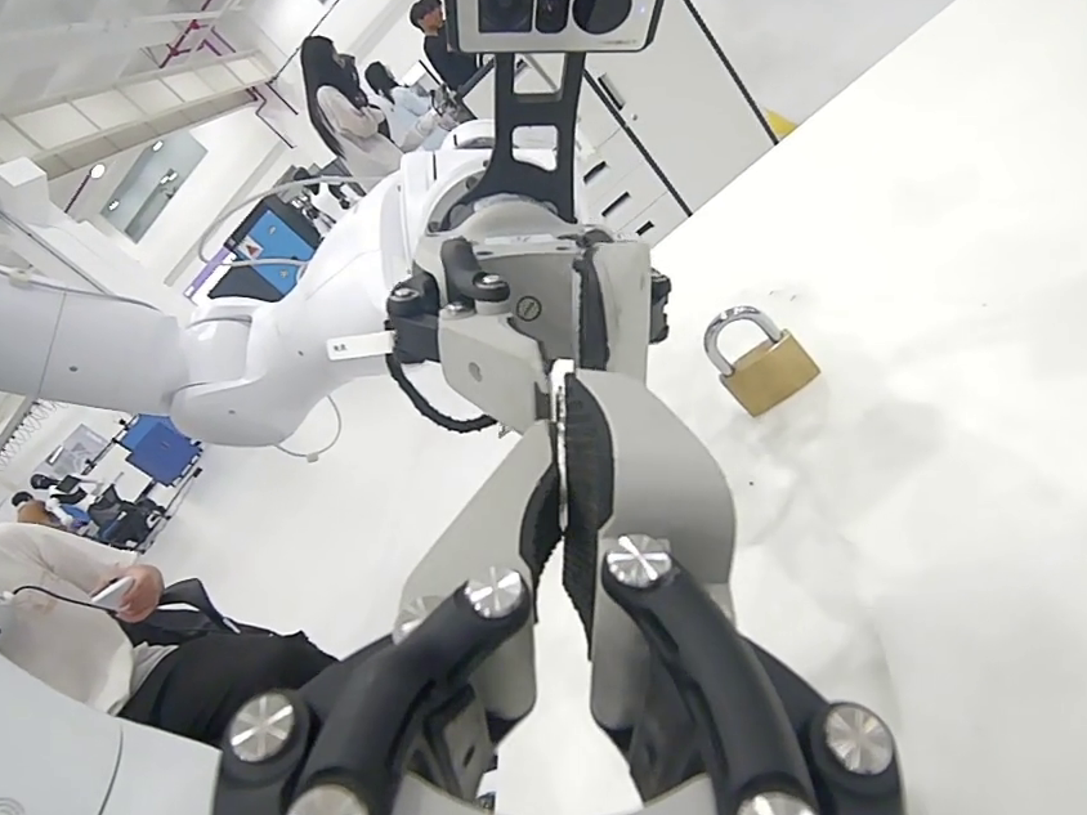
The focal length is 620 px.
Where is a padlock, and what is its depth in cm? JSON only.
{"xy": [765, 362], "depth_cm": 33.1}
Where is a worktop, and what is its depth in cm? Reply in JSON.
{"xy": [1051, 280], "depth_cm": 26.4}
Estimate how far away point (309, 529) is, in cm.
297.0
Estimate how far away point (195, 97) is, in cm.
571.1
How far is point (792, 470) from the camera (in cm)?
30.6
